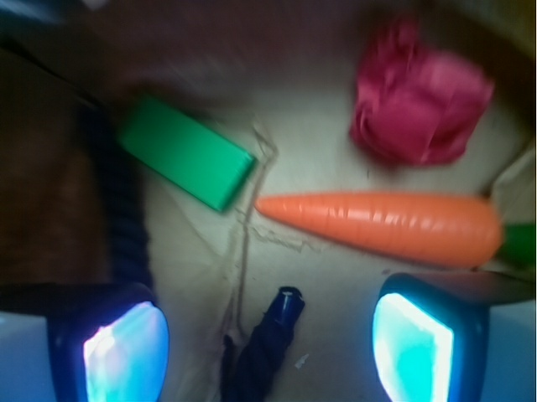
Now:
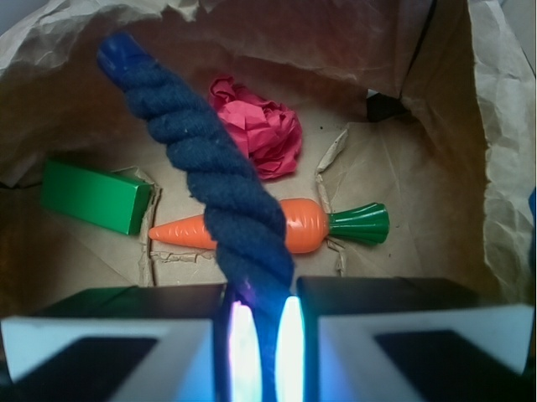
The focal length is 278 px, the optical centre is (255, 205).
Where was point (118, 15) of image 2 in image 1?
out of view
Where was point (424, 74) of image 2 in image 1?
out of view
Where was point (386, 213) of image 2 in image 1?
out of view
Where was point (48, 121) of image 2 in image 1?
[170, 31]
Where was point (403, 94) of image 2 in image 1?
out of view
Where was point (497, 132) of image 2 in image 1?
out of view
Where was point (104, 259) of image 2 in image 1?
[192, 216]
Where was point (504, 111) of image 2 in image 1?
out of view
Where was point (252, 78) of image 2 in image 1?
[438, 38]
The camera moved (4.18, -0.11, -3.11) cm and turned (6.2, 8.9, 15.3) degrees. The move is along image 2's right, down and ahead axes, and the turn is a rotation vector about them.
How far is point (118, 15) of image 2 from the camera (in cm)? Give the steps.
Same point in image 1: out of view, so can't triangulate
Depth ≈ 8.9 cm
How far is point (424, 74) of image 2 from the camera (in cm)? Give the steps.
Same point in image 1: out of view, so can't triangulate
Depth ≈ 10.3 cm
